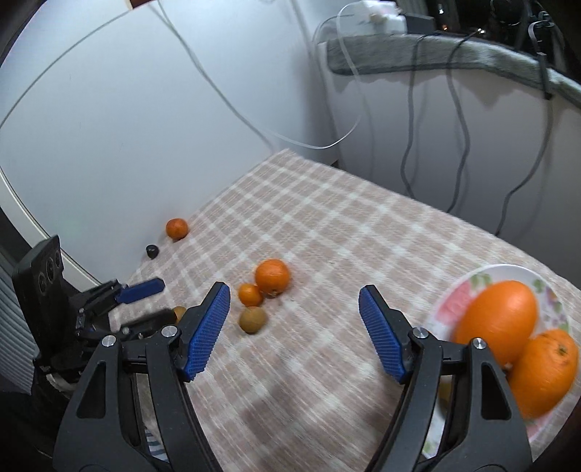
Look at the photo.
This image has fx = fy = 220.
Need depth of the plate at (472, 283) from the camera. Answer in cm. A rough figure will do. It's roughly 14 centimetres from the lens.
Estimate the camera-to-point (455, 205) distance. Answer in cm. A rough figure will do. About 38 centimetres.
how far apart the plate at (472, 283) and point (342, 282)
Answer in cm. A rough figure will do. Roughly 13 centimetres in a straight line.
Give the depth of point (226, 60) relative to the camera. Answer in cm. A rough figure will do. Roughly 29 centimetres.
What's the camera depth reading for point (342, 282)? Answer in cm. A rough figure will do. Maybe 21 centimetres.
